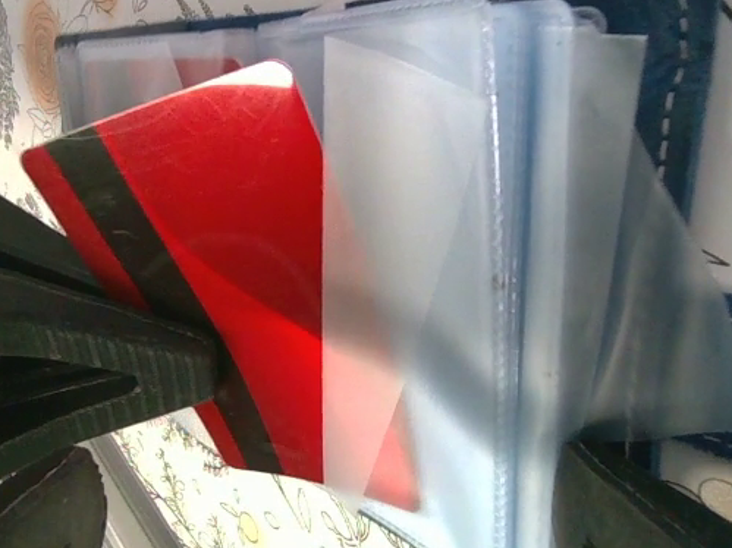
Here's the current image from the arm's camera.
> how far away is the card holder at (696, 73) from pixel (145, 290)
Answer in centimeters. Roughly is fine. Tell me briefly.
Straight-line distance, pixel (145, 290) to the card holder at (696, 73): 10 centimeters.
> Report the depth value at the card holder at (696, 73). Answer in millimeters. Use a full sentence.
The card holder at (696, 73) lies at roughly 78 millimeters from the camera.
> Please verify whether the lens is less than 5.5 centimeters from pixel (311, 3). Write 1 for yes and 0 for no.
0
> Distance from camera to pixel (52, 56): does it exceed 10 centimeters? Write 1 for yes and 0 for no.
1
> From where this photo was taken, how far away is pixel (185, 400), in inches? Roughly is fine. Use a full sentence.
Pixel (185, 400) lies at roughly 5 inches from the camera.
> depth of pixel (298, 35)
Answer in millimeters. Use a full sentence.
From where the picture was taken, pixel (298, 35) is about 92 millimeters away.
